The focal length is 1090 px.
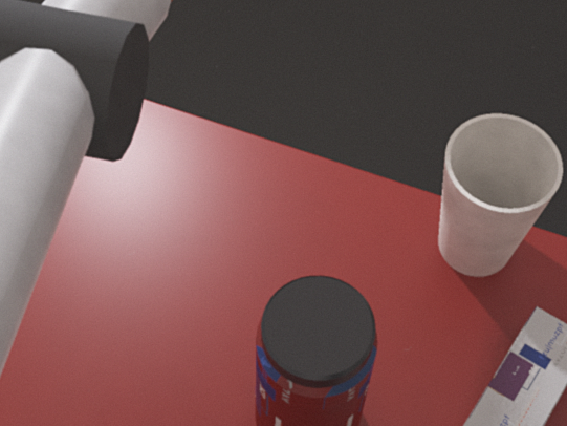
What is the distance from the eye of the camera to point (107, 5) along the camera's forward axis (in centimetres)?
48.6

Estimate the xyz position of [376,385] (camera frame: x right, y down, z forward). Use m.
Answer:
(0.064, 0.118, 0.749)

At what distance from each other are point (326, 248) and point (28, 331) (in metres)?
0.218

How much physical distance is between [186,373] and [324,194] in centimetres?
17.4

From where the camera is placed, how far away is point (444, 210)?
2.457ft

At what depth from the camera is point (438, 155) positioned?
169.8 centimetres

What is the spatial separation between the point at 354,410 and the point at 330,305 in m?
0.079

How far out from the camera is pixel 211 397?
29.21 inches

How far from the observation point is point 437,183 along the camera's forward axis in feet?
5.485

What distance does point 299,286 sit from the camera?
2.040 feet

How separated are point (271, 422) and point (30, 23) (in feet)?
1.023

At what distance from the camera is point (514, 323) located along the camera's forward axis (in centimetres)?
77.5

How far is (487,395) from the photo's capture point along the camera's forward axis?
2.322ft

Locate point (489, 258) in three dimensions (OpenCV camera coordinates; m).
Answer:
(0.145, 0.032, 0.763)

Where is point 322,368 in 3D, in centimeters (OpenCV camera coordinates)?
(2.1, 8.5, 59.7)

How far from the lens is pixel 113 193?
0.822 metres
